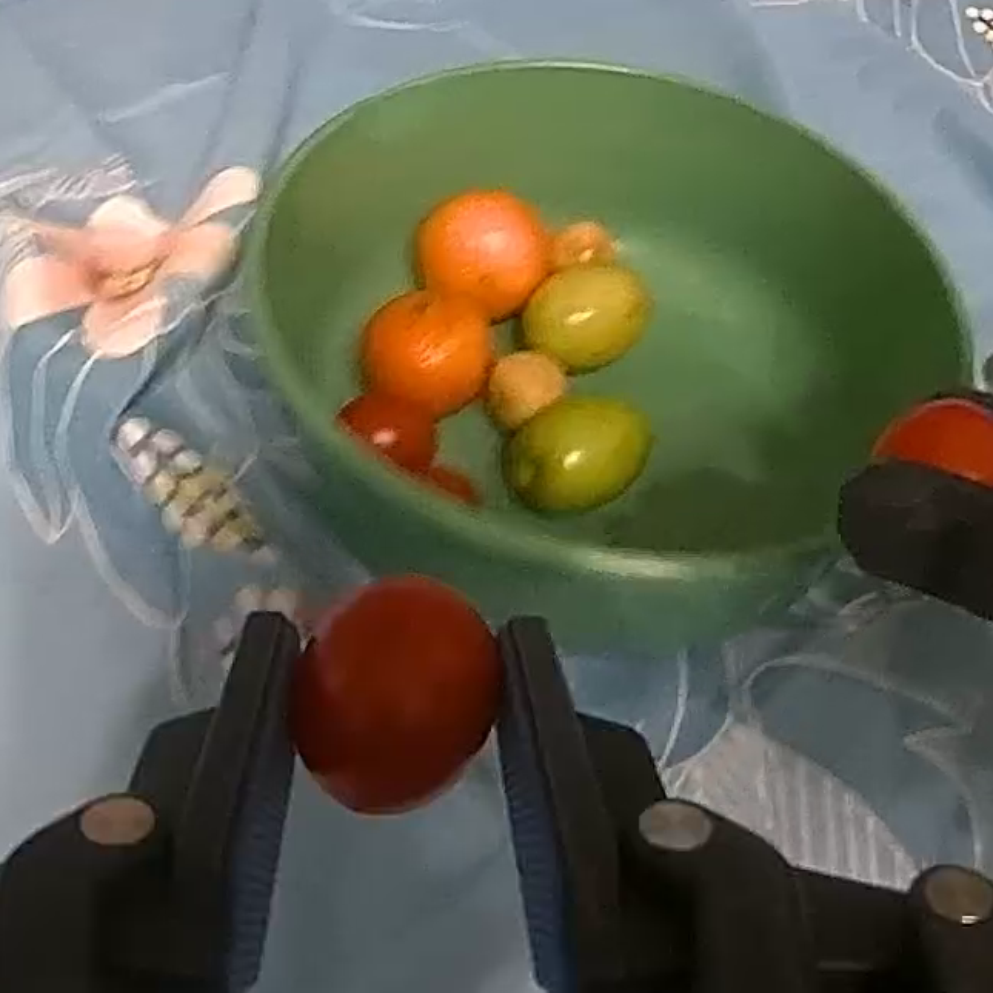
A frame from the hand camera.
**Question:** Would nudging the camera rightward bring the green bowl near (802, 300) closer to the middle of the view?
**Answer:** yes

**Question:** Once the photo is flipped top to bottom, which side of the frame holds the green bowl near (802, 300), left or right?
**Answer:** right

